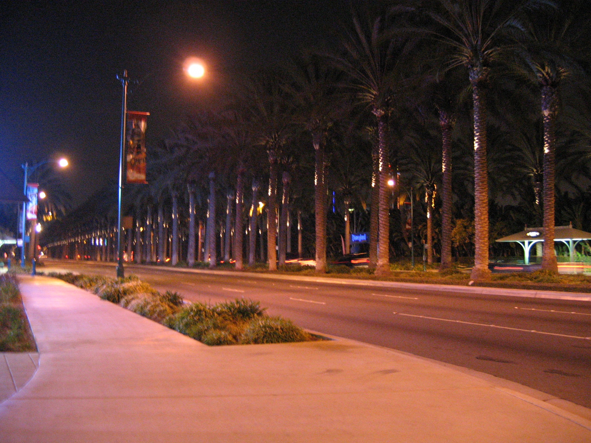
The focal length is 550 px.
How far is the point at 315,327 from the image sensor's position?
13594 mm

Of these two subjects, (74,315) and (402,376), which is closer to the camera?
(402,376)

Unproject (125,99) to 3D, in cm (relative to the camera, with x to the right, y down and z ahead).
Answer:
(-635, -456, 2058)

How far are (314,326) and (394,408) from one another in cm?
786

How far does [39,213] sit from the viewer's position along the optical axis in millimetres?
70438

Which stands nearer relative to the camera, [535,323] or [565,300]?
[535,323]

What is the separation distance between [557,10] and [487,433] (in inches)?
943

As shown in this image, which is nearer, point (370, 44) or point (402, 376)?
point (402, 376)

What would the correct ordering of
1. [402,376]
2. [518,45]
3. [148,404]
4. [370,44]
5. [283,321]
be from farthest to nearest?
[370,44], [518,45], [283,321], [402,376], [148,404]

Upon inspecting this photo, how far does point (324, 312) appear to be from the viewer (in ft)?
55.1

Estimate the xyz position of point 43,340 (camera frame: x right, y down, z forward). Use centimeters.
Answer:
(-464, 220, 1015)

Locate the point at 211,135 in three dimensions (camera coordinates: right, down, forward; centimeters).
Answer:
(-751, -764, 4916)

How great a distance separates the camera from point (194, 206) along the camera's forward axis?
216 feet

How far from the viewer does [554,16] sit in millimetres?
25172

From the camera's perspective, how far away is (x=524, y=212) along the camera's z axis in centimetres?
5416

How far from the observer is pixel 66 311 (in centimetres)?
1497

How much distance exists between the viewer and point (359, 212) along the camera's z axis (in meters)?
78.4

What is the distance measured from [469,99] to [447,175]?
4611 mm

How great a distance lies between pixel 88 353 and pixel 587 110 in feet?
119

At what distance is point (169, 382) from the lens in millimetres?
7113

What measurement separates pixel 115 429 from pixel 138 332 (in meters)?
6.35

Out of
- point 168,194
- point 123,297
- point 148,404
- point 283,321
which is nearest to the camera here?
point 148,404

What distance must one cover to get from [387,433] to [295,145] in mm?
39730
